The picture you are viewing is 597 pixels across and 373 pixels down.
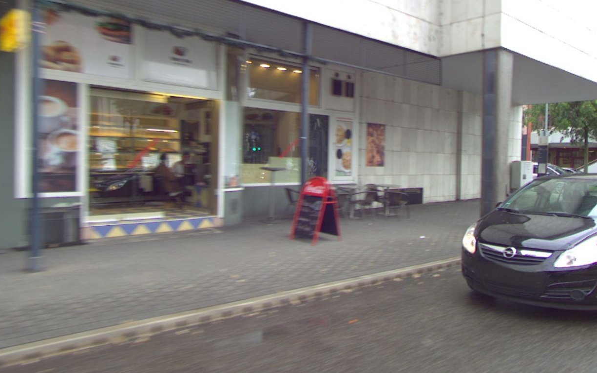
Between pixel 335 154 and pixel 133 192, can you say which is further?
pixel 335 154

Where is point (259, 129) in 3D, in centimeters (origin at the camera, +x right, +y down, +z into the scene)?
(-121, -168, 1486)

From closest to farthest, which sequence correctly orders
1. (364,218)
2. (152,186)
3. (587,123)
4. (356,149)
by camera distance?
(364,218) → (152,186) → (356,149) → (587,123)

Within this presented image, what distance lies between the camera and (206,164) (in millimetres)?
10142

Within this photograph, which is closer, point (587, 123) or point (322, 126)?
point (322, 126)

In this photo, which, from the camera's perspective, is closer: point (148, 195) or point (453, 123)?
point (148, 195)

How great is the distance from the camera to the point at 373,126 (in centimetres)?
1365

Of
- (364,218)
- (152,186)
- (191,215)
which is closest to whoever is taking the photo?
(191,215)

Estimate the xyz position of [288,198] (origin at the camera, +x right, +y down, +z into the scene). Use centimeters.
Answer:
(-22, 26, 1124)

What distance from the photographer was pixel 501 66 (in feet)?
34.0

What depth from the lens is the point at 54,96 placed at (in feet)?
24.0

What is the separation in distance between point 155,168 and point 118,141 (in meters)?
2.43

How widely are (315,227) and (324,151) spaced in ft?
10.8

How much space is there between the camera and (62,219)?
7.63 metres

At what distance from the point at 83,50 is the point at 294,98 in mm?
6479

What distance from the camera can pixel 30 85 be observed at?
7.02m

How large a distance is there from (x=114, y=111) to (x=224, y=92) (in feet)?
10.6

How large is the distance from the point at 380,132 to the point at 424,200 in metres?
2.97

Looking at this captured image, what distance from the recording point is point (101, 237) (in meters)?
7.79

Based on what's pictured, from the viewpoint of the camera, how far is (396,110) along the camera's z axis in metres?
14.4

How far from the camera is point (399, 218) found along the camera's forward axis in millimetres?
11588

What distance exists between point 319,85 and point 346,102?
3.37 feet

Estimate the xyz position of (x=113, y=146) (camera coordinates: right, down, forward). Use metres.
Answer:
(-4.56, -0.96, 11.85)
